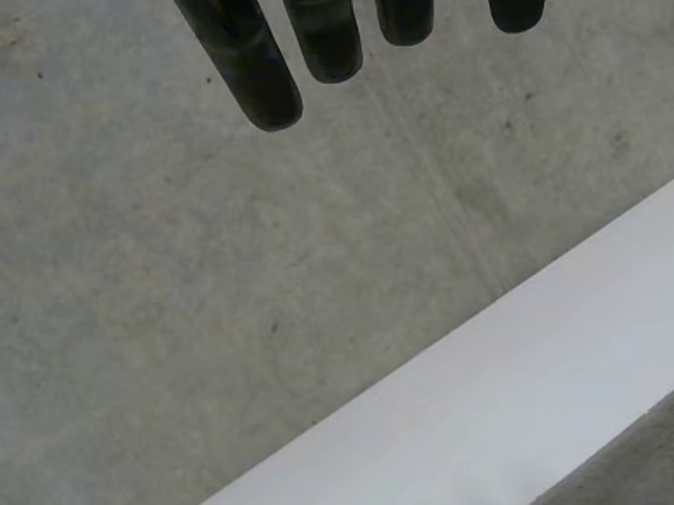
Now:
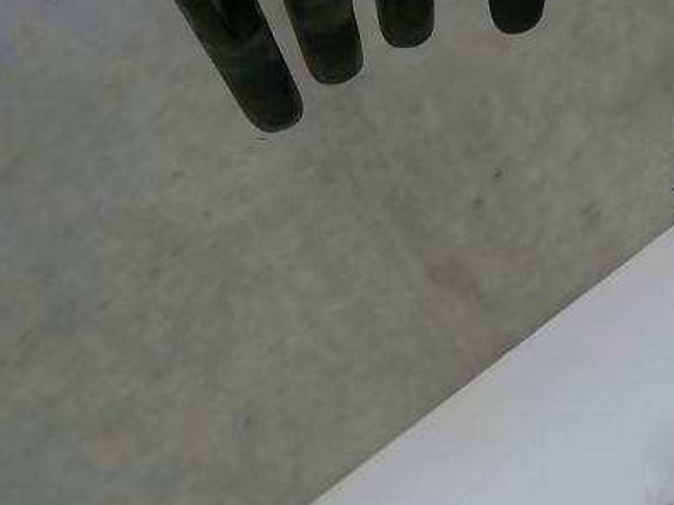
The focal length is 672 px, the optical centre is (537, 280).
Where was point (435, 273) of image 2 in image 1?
[462, 194]
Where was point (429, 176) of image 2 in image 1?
[459, 95]
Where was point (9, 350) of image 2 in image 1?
[46, 245]
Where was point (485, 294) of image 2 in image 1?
[510, 217]
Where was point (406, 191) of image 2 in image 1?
[436, 109]
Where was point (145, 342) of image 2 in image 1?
[176, 245]
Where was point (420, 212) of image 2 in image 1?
[449, 131]
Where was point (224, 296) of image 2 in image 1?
[253, 204]
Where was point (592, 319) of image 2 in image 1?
[617, 246]
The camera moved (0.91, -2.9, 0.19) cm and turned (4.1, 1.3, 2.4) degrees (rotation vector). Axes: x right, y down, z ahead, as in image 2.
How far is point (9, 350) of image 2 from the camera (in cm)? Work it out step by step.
Match in image 1: (46, 245)
Lens distortion: too large to triangulate
Depth by eye: about 53.5 cm
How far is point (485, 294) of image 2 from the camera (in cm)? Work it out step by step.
Match in image 1: (510, 217)
Lens distortion: small
Without the rotation = (510, 217) rotated by (-4.1, -1.3, -2.4) degrees = (493, 267)
Shift in y = 267 - 294 = -27 px
Pixels from centre = 267 - 280 = -13 px
Depth = (focal length * move down - pixels from centre * move ahead) / shift = (672 * (-2.9) - (-13) * 0.19) / (-27) = (-1948.8 - (-2.47)) / (-27) = -1946.33 / (-27) = 72.1 cm
